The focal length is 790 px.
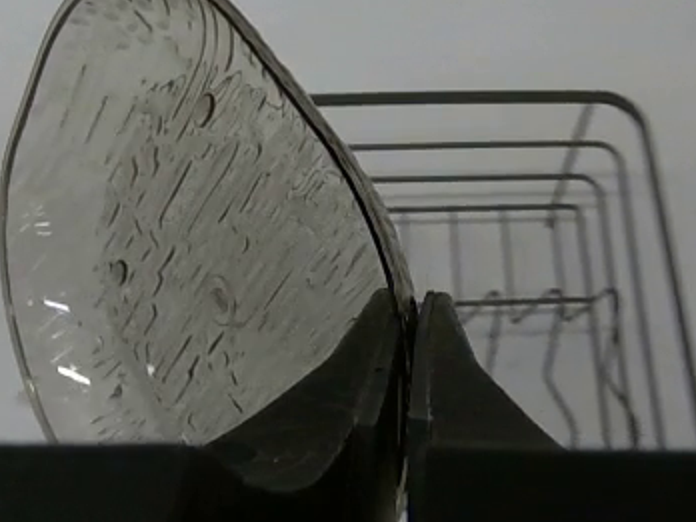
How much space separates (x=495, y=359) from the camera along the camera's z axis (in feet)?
1.487

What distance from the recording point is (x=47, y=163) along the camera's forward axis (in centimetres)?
20.0

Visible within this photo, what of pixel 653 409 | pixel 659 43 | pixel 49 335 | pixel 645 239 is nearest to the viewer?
pixel 49 335

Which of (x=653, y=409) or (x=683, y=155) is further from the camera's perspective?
(x=683, y=155)

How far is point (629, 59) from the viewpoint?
0.527 metres

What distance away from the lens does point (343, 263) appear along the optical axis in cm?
15.7

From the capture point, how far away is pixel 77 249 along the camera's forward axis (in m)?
0.202

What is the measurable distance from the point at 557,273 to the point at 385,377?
0.387 meters

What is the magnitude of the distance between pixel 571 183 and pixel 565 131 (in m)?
0.041

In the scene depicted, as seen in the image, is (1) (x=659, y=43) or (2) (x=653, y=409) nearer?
(2) (x=653, y=409)

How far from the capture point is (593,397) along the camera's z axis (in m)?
0.439

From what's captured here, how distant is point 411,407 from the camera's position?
0.301 ft

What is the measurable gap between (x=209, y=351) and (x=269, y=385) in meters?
0.018

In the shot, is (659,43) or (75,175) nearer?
(75,175)

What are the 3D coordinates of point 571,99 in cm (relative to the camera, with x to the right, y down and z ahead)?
(11.6, -8.4, 39.5)

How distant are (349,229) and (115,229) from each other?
67 mm

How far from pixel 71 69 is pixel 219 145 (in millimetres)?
46

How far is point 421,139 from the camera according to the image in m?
0.513

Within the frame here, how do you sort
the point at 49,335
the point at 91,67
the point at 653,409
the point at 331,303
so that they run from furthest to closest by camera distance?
1. the point at 653,409
2. the point at 49,335
3. the point at 91,67
4. the point at 331,303

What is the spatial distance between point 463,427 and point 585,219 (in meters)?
0.422

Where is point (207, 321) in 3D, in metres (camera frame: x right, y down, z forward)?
(-0.031, 0.013, 0.182)

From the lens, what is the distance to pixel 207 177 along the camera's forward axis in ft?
0.568

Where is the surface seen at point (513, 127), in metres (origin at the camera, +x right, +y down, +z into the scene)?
(0.110, -0.089, 0.511)
